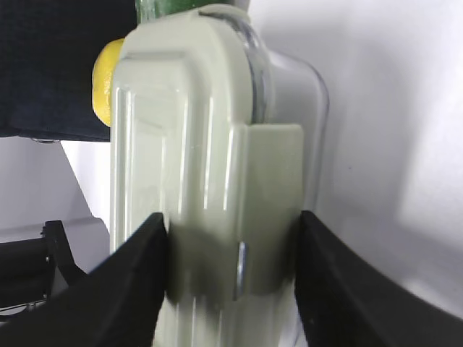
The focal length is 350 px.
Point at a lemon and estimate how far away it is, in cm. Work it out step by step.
Position in the image: (106, 61)
Opposite edges: (98, 118), (110, 43)
Span in pixels = √((110 − 98)² + (118 − 43)²) = 76 px
Physical span ≈ 5.4 cm
Distance = focal length × physical span / span in pixels = 350 × 5.4 / 76 = 24.9 cm
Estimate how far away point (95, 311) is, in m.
0.067
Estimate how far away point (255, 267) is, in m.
0.100
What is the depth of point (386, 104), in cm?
11.6
